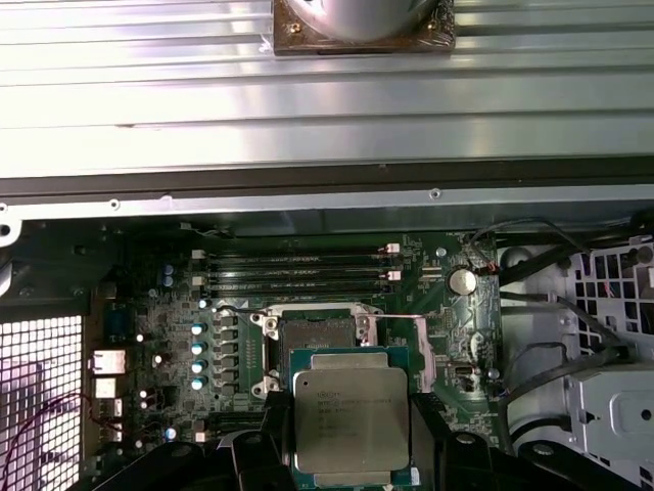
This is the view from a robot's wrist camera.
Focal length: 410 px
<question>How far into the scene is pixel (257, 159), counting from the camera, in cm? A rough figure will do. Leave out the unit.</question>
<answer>34</answer>
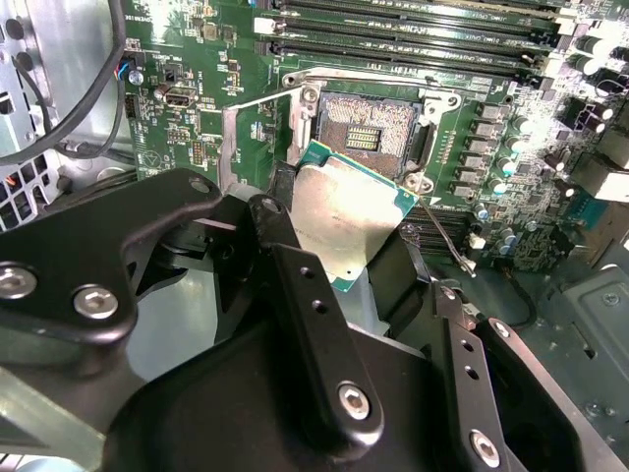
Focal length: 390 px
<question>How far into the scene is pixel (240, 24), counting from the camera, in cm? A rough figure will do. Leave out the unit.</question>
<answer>20</answer>
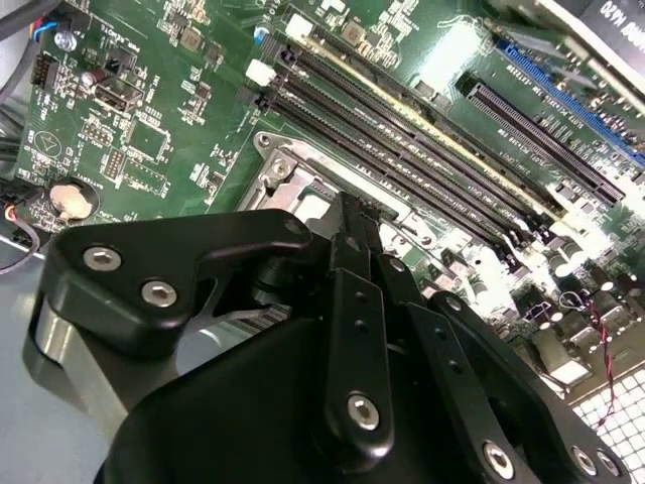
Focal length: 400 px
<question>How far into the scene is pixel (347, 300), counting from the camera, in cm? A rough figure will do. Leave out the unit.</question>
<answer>9</answer>
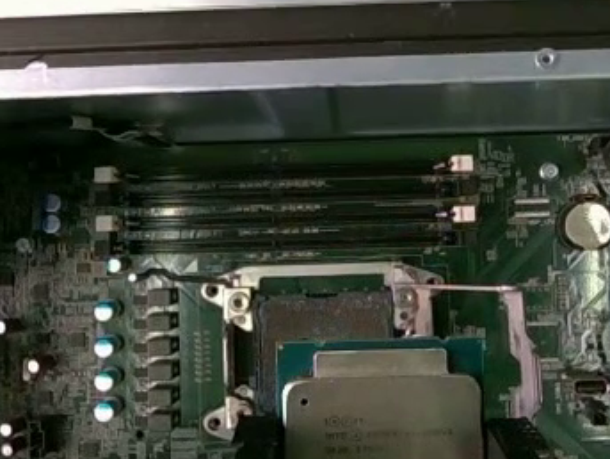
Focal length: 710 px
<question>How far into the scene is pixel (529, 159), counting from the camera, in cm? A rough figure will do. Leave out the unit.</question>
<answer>30</answer>
